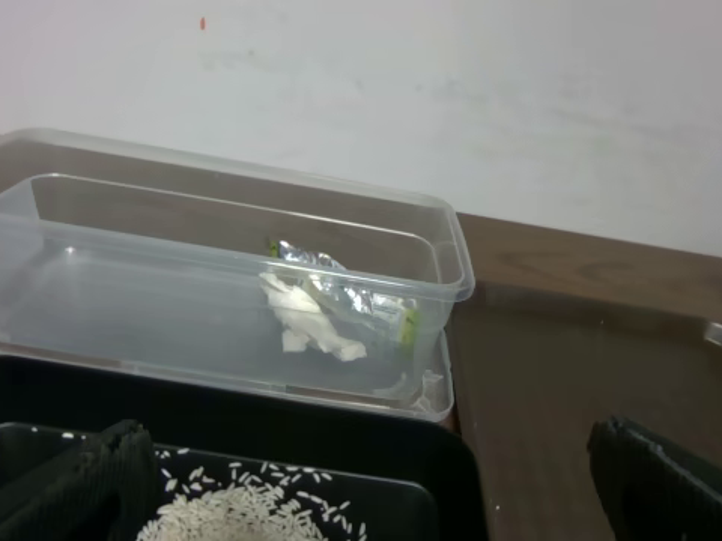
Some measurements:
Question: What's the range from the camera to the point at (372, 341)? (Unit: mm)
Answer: 298 mm

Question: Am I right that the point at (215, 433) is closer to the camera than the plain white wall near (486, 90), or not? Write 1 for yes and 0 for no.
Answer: 1

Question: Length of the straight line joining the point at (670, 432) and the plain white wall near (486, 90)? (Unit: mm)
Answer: 382 mm

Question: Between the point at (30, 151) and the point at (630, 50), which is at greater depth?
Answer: The point at (630, 50)

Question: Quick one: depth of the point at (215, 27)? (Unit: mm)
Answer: 520 mm

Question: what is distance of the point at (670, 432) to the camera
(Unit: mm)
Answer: 341 mm

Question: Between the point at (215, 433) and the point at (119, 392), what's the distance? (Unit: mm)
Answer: 55 mm

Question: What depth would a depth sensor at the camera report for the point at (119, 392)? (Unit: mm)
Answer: 261 mm

